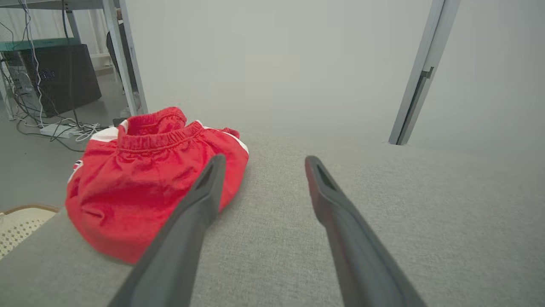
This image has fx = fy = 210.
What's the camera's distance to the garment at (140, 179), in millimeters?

192

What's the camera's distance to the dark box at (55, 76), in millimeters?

1278

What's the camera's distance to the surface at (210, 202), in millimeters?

81

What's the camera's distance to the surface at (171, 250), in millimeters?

61

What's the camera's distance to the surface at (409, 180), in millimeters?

322

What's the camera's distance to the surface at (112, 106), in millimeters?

1660

